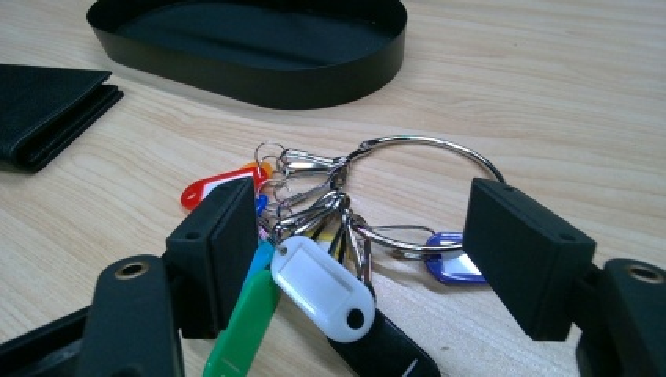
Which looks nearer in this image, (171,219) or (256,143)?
(171,219)

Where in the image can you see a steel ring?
[409, 140]

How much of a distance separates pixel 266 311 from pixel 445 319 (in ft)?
0.229

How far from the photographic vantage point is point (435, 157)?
193 mm

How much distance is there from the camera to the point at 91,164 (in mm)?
207

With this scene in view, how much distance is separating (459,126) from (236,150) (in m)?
0.138

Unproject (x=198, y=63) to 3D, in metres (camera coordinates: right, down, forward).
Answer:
(-0.093, -0.087, 0.237)

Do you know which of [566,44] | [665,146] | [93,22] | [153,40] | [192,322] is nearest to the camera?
[192,322]

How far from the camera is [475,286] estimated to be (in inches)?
5.52

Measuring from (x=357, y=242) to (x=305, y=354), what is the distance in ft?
0.155

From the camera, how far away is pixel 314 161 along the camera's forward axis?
0.610ft

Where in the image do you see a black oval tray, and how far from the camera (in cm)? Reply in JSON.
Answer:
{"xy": [259, 77], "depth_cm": 21.9}

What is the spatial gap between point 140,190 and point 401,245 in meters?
0.145

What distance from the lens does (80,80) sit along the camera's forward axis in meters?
0.241

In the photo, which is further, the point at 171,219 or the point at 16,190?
the point at 16,190

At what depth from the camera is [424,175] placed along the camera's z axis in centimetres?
18.5

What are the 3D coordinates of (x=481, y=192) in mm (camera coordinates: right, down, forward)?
(39, 1, 88)

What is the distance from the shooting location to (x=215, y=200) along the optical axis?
8.3cm

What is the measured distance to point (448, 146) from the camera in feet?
0.649
